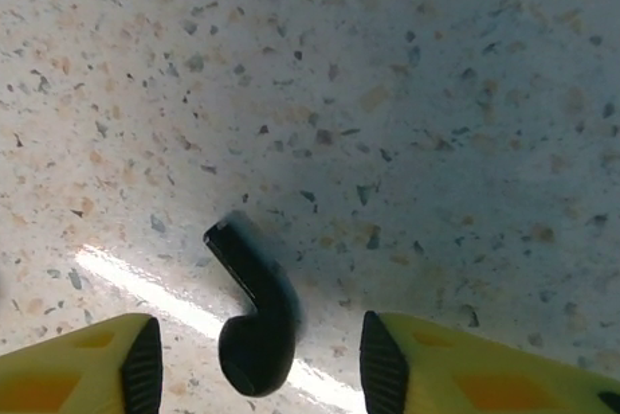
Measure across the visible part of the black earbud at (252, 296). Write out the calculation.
Physical size ~ 2.9 cm
Edges: (245, 239), (265, 394)
Size in pixels = sqrt((265 - 245)**2 + (394 - 239)**2) = 156 px
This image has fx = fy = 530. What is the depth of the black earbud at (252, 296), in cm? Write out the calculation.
Depth = focal length * physical size / size in pixels = 530 * 2.9 / 156 = 9.9 cm
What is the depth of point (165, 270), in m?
0.113
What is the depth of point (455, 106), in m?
0.090
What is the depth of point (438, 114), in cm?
9.1
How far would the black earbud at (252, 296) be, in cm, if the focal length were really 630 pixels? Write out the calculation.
Depth = focal length * physical size / size in pixels = 630 * 2.9 / 156 = 11.7 cm
